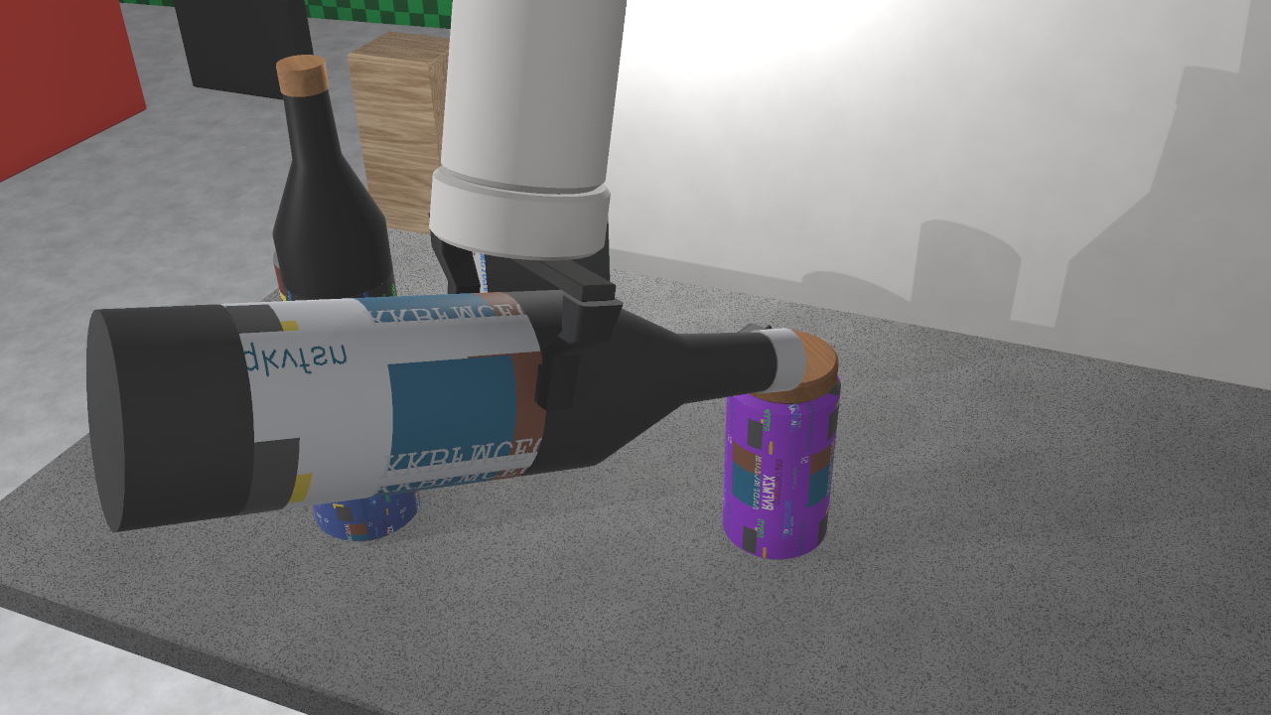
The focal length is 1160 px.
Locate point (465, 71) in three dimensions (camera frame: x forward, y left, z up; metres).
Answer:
(0.413, 0.061, 0.102)

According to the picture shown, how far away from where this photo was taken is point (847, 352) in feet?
3.252

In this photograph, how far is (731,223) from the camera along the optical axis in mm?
1333

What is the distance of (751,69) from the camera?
1.226 m

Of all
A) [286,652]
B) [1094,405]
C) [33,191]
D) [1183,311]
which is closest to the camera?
[286,652]

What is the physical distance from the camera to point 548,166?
0.417m

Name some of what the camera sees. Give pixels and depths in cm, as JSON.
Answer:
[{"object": "jar", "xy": [782, 460], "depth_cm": 72.6}]

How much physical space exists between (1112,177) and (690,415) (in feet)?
1.741

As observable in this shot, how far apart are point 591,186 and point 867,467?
0.490 metres

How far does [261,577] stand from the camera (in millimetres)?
774

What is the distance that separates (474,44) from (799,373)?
0.224 m

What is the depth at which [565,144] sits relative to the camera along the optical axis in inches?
16.41

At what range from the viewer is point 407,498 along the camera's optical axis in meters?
0.800

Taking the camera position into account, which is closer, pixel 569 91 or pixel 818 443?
pixel 569 91

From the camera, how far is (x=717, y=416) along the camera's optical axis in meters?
0.917

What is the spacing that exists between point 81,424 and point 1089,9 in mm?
1730

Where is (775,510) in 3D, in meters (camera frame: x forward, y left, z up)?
(0.749, -0.090, -0.099)

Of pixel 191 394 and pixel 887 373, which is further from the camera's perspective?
pixel 887 373
